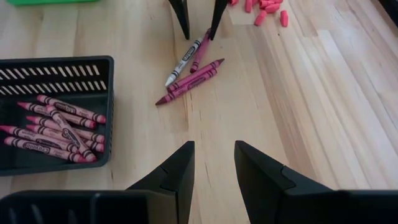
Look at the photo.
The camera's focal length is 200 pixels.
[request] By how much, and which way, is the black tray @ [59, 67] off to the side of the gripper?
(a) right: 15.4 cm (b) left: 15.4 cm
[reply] b
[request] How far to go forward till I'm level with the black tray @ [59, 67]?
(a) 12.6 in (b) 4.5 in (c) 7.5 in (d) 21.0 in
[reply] b
